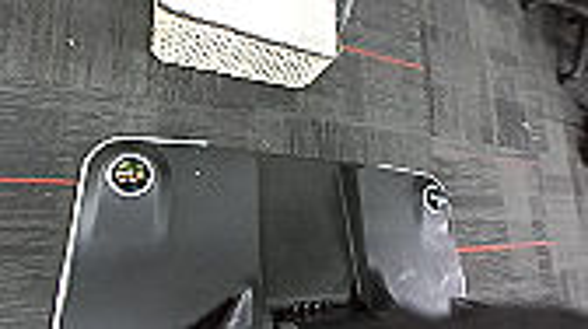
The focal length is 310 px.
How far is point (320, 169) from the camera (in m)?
0.56
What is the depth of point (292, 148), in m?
0.83
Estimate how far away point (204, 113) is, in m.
0.74
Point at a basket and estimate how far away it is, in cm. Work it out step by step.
Pixel: (246, 40)
Edge pixels: (152, 43), (337, 43)
Apparent span = 337 - 152 = 185 px
Physical span: about 40.2 cm
Distance = focal length * physical span / apparent span = 310 * 40.2 / 185 = 67.4 cm
